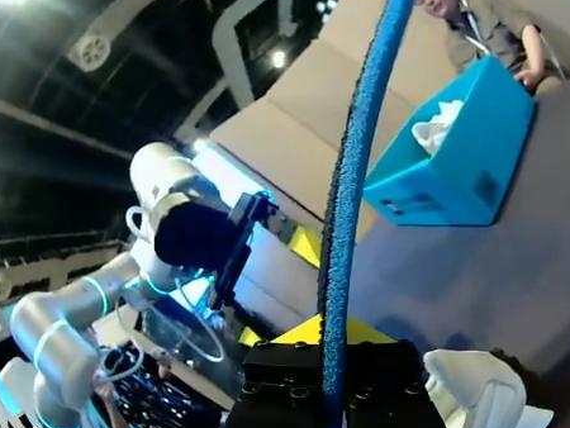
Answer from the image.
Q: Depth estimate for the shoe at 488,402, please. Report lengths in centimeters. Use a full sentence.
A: In this image, the depth of the shoe at 488,402 is roughly 9.3 cm.
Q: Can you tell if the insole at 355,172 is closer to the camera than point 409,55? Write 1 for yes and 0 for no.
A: 1
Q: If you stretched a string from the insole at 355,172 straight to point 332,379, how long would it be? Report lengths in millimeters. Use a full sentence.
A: The insole at 355,172 and point 332,379 sit about 59 mm from each other.
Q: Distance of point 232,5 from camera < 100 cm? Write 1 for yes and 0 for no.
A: 0
